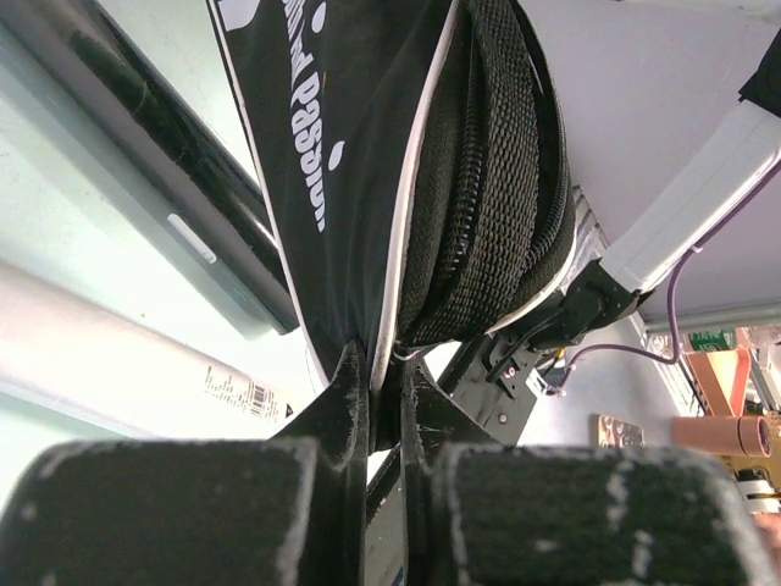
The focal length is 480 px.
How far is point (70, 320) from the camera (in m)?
0.263
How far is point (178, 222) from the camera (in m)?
0.332
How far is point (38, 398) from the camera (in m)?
0.255
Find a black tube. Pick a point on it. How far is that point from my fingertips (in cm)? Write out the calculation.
Where the fingertips would meet: at (388, 348), depth ≈ 14.9 cm
Black tube: at (71, 37), depth ≈ 29.3 cm
Ahead = object depth − fingertip depth = 29.3 − 14.9 = 14.4 cm
Right of the fingertips ≈ -19.7 cm
Down from the fingertips ≈ -17.4 cm
Straight-line distance = √(ahead² + right² + down²) = √(14.4² + (-19.7)² + (-17.4)²) = 30.0 cm
